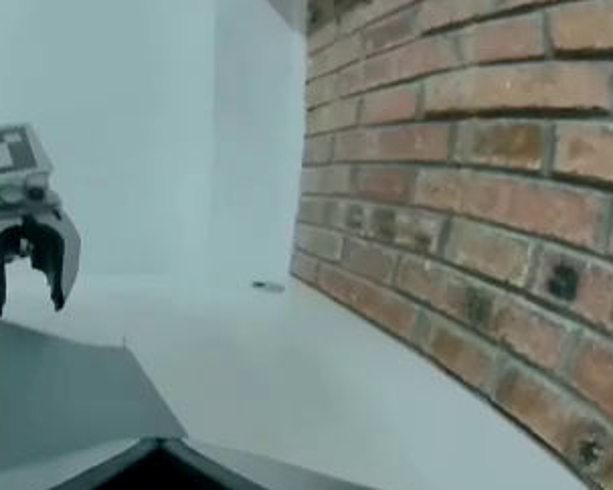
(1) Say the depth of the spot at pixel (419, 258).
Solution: 44.3cm.
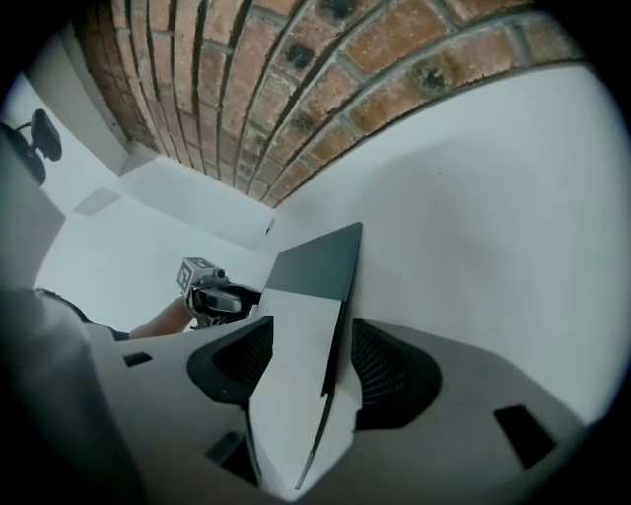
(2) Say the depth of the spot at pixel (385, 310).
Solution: 9.8cm.
